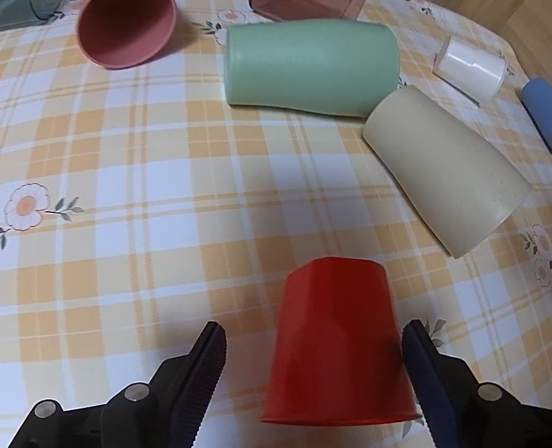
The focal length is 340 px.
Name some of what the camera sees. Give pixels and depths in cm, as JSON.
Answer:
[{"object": "beige cup", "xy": [447, 172], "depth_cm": 17.4}, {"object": "small white cup", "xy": [471, 68], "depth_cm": 27.8}, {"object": "green cup", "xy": [312, 71], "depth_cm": 18.7}, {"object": "checked tablecloth", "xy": [94, 203], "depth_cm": 16.8}, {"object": "pink cup", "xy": [127, 21], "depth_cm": 22.0}, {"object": "red cup", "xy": [339, 346], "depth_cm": 10.2}]

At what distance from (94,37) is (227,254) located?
0.615 feet

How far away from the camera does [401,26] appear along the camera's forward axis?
0.356 m

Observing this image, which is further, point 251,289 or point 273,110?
point 273,110

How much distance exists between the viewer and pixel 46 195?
162 millimetres

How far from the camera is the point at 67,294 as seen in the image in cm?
14.4

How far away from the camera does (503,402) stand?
0.059 metres

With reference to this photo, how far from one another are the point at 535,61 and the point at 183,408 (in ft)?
2.271

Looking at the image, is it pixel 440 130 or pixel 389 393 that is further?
pixel 440 130

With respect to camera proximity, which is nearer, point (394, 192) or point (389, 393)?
point (389, 393)

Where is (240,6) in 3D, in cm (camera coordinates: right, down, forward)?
(-4.0, -21.5, 28.4)

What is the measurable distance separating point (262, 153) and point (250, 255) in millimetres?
68

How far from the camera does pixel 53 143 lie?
0.579ft

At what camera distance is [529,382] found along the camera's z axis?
180 millimetres

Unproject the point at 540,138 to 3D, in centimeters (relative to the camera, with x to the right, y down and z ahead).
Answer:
(35.1, -12.1, 34.4)

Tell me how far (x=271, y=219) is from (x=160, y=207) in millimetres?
61

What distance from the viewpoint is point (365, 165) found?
22.5 cm

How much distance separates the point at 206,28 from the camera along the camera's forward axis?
0.256 meters
